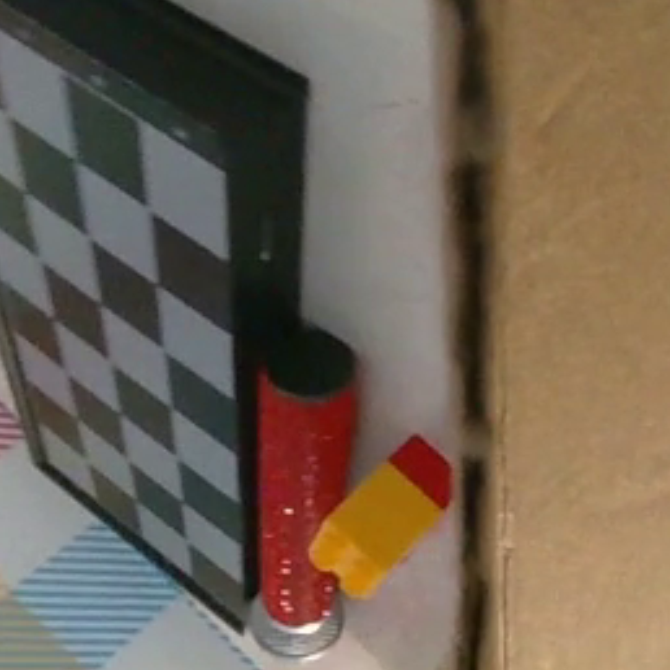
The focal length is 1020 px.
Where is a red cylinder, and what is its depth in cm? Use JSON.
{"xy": [310, 375], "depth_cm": 41.2}
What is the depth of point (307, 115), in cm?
35.7
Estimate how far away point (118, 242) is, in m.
0.406
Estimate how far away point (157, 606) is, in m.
0.790
